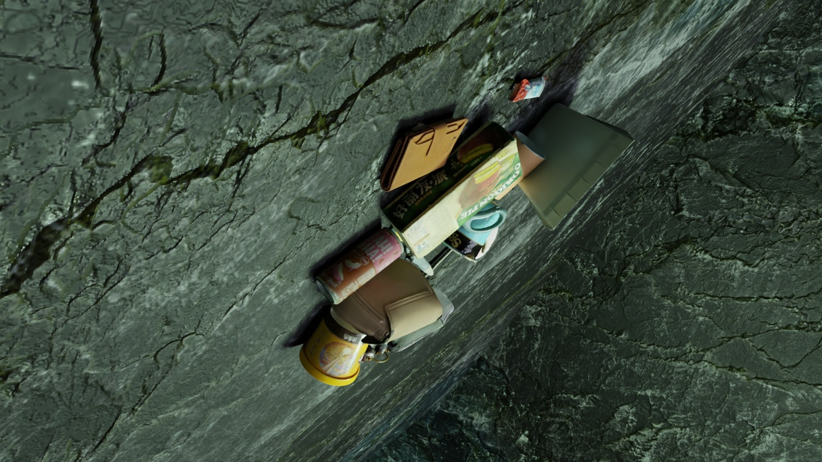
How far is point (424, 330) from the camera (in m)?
1.313
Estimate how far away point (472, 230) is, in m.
1.127
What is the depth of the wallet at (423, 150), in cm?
86.6
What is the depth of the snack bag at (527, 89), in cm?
99.3
